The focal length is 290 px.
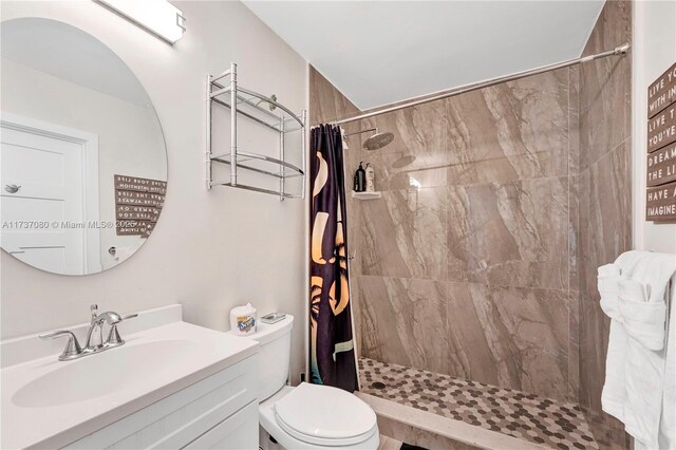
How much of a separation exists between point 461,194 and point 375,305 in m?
1.24

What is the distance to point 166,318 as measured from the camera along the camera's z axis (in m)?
1.18

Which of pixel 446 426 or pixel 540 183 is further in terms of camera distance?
pixel 540 183

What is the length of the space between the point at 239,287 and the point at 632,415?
1.57 m

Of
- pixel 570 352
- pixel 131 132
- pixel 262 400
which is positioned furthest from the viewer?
pixel 570 352

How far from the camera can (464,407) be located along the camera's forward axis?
196cm

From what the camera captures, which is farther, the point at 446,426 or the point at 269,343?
the point at 446,426

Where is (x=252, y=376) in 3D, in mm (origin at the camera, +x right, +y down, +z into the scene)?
(-293, 522, 1015)

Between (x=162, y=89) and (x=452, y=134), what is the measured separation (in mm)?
2065

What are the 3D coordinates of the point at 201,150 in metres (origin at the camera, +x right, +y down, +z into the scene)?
(-0.63, -0.34, 1.35)

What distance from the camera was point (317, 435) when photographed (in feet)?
3.86

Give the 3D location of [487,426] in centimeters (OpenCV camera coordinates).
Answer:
(89, 120, 176)

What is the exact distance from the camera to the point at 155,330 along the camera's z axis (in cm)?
113

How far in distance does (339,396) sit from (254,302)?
65 cm

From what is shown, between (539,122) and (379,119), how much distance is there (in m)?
1.24

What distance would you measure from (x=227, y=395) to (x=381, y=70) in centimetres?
219

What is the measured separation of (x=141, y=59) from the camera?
1.15 m

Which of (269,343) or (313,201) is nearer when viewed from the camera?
(269,343)

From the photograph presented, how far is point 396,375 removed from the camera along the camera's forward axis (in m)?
2.43

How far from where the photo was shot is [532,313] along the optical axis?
2.16 metres

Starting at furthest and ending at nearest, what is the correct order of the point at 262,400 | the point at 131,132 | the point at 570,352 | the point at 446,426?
1. the point at 570,352
2. the point at 446,426
3. the point at 262,400
4. the point at 131,132

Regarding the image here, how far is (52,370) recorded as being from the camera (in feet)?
2.72

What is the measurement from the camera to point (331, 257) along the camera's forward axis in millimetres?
1948
